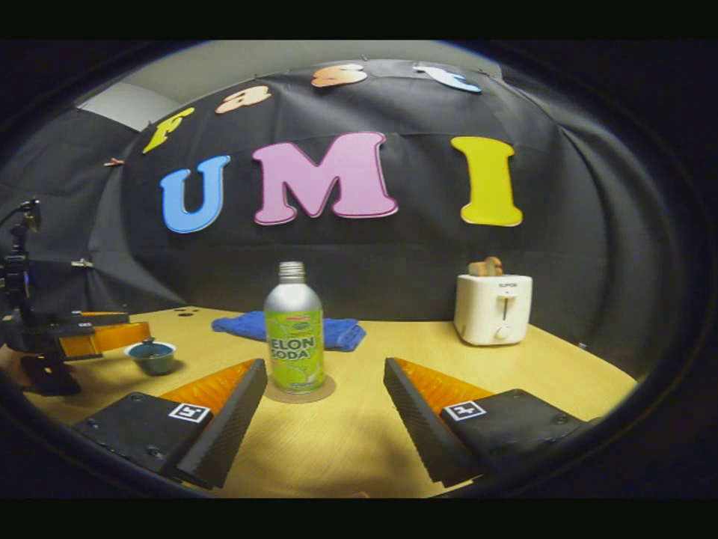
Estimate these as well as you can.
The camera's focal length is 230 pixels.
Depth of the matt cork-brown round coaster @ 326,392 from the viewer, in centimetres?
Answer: Roughly 24.8 cm from the viewpoint.
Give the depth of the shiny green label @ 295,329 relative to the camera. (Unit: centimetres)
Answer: About 23.6 cm from the camera.
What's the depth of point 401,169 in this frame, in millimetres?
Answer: About 543 mm.
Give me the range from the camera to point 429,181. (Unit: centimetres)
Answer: 54.2 cm.
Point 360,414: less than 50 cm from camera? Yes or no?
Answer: Yes.
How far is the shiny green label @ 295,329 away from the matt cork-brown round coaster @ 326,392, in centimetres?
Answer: About 10.9 cm apart.
